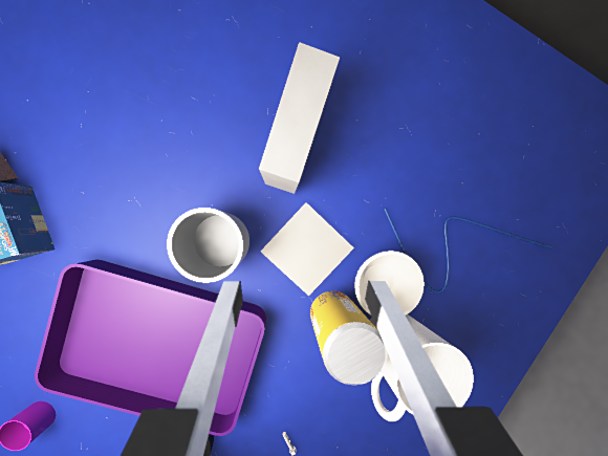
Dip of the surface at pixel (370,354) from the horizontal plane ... 0 deg
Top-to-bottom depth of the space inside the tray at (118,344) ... 32 millimeters
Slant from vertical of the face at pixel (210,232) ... 90 deg
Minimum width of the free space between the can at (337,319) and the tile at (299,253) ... 10 millimeters
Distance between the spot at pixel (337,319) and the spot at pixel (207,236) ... 210 millimeters
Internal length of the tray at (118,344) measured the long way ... 264 millimeters
